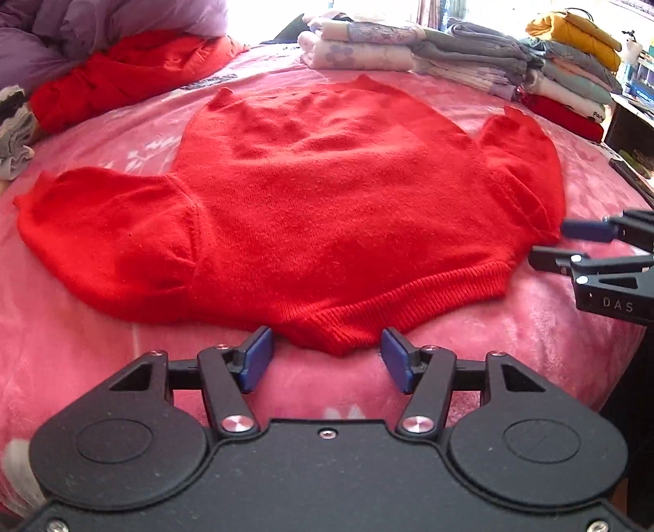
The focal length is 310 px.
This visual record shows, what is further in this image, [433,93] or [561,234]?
[433,93]

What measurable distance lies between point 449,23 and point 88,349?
2.500 ft

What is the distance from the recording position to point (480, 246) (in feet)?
0.633

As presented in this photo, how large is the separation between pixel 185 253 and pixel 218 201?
5.3cm

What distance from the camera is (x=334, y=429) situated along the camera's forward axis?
0.194ft

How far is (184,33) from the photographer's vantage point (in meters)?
0.455

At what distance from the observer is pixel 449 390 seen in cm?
7.2

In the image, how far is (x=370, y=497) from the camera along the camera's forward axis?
0.040m

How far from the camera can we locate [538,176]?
0.261 metres

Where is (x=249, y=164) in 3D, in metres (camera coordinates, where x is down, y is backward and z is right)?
(-0.082, -0.235, -0.065)

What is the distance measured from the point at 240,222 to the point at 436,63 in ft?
1.922

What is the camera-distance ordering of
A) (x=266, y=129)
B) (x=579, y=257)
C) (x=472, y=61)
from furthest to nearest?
(x=472, y=61), (x=266, y=129), (x=579, y=257)

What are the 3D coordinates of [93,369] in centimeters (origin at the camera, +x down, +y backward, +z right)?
(5.7, -12.0, -12.7)

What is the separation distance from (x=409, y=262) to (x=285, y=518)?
0.528 feet

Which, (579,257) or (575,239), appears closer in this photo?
(579,257)

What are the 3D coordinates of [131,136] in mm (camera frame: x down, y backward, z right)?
(-161, -304, -250)

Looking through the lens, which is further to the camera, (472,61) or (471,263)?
(472,61)

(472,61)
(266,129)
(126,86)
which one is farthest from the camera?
(472,61)

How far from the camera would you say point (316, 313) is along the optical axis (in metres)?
0.150

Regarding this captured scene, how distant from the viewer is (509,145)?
306mm

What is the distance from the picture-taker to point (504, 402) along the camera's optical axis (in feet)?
0.200

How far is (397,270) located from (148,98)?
1.827 ft

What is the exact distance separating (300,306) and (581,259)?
0.185 metres
